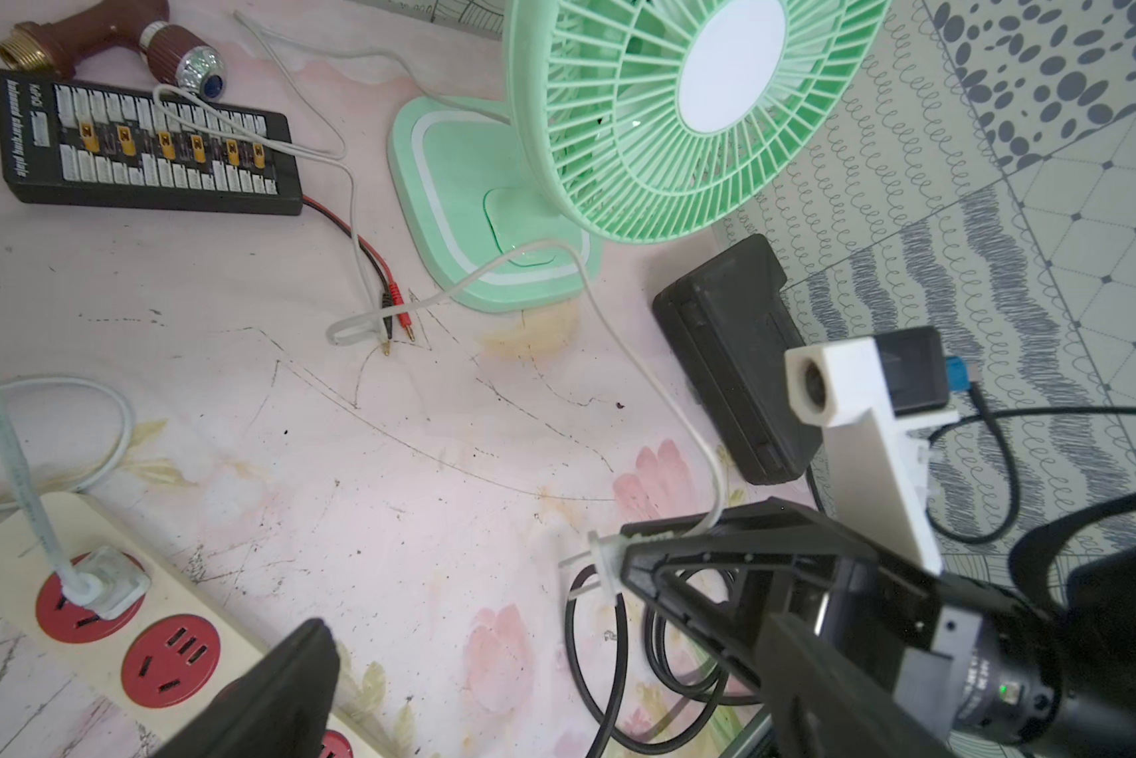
physical length of the black case located at (724, 320) (cm) = 23.0
the cream power strip located at (161, 657) camera range (cm) = 21.3
nearer to lens (the green fan located at (671, 98) / the black case located at (724, 320)) = green fan
